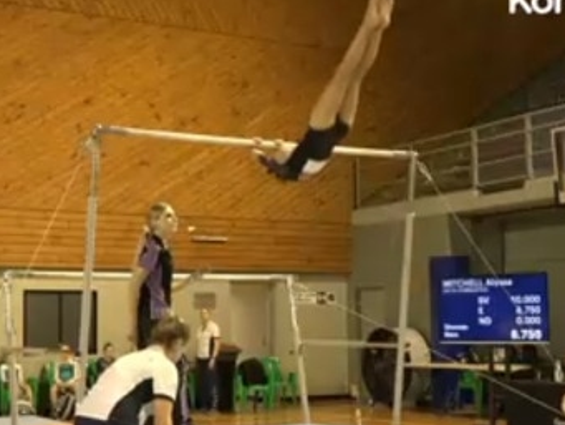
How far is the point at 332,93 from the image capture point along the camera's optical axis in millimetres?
5354

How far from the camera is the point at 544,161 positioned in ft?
47.0

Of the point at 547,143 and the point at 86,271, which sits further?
the point at 547,143

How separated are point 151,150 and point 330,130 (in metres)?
10.9

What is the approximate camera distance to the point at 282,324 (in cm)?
1748

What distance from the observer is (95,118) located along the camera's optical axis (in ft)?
51.6

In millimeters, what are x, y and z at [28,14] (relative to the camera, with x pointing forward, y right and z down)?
(15352, -3870, -3021)

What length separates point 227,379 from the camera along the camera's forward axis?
15.9 meters

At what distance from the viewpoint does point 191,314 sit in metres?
16.3

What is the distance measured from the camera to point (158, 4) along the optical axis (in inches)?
647

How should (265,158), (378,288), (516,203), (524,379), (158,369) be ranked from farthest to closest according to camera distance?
(378,288), (516,203), (524,379), (265,158), (158,369)

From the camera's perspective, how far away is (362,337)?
1773cm

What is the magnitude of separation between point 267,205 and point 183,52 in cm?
291

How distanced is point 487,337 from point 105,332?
6173mm

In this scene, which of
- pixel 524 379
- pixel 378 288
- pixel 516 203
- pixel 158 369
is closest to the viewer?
pixel 158 369

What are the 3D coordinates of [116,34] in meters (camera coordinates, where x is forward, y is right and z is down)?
(16.04, -2.64, -2.84)

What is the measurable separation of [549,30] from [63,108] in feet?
29.4

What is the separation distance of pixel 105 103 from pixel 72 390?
4.62 metres

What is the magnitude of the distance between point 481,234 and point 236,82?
4792 millimetres

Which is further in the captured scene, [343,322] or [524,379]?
[343,322]

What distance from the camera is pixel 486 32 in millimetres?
18805

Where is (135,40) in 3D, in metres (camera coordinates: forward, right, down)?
(16.18, -2.37, -2.75)
